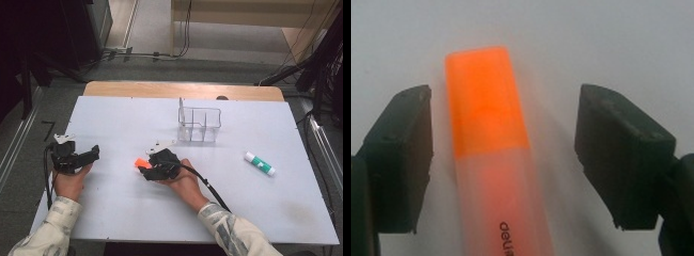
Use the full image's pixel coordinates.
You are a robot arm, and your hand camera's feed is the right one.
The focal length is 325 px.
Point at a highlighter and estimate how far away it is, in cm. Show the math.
Pixel: (494, 158)
Edge pixels: (456, 177), (535, 166)
Span in the image = √((535 − 456)² + (177 − 166)²) = 80 px
True span ≈ 2.6 cm
Depth = focal length × true span ÷ span in the image = 325 × 2.6 ÷ 80 = 10.6 cm
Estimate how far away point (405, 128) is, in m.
0.07
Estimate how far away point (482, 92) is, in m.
0.11
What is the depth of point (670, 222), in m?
0.07
